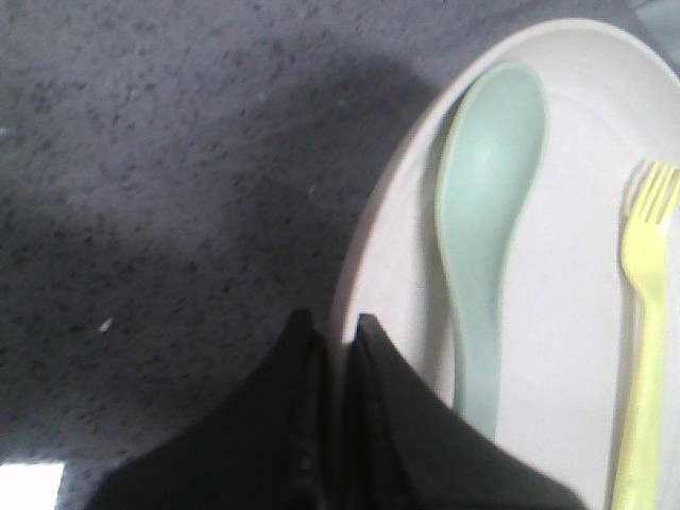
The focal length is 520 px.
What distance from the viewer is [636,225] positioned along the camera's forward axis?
0.700 ft

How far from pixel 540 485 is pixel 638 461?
17.7 centimetres

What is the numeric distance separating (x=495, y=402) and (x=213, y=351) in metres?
0.098

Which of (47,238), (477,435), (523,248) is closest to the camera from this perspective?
(477,435)

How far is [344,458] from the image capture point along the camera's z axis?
0.104 meters

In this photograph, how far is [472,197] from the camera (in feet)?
0.524

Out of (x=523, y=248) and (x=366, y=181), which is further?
(x=366, y=181)

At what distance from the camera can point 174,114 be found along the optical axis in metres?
0.189

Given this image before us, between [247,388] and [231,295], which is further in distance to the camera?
[231,295]

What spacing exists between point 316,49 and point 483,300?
0.137 metres

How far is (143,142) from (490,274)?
12.5 cm

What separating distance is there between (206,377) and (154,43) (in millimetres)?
120

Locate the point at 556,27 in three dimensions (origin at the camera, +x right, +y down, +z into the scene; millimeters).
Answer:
(64, -61, 156)

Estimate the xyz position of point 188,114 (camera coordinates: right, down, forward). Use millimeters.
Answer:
(-56, -43, 192)

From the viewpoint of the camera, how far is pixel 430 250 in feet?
0.508

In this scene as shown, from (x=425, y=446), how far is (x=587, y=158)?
0.163 meters

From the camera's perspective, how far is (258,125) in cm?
21.0

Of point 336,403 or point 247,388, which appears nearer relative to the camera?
point 247,388

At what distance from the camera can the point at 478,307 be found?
16.3 centimetres

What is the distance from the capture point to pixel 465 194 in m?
0.158

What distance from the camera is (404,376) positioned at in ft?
0.299

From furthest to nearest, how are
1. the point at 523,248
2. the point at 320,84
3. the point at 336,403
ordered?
the point at 320,84, the point at 523,248, the point at 336,403

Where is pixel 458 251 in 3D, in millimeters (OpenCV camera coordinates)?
(36, 6, 158)
